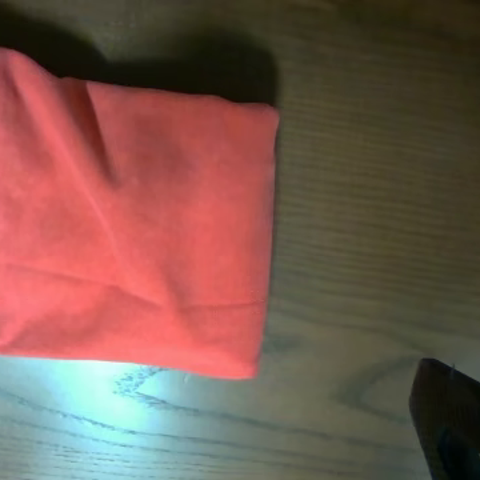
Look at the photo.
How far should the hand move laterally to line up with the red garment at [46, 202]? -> 0.066 metres left
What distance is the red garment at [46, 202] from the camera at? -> 0.190 metres
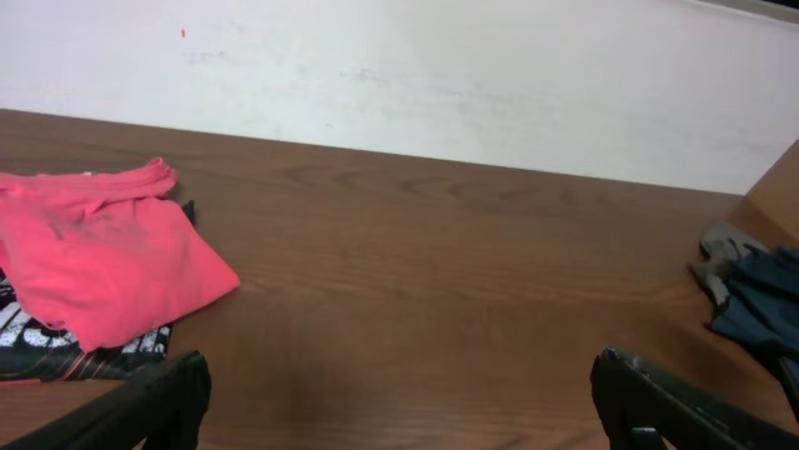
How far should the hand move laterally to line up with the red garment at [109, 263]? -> 0.284 metres left
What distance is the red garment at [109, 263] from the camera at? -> 0.388 metres
